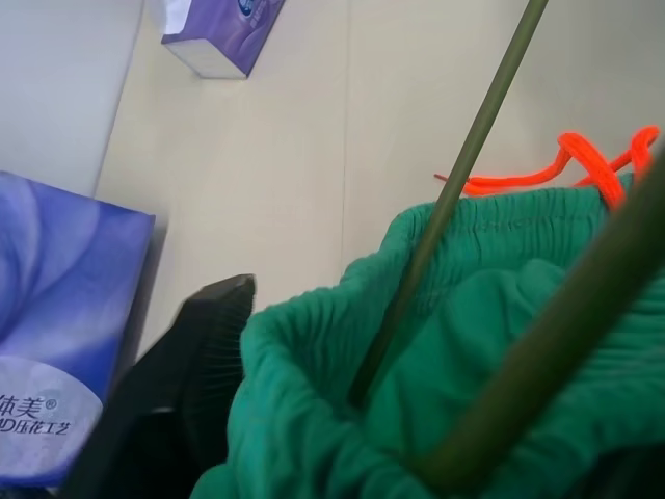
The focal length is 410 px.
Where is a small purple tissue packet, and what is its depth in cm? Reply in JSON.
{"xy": [220, 42], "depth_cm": 38.5}
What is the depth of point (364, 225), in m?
0.291
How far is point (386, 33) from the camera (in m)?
0.339
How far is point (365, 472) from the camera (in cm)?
6.0
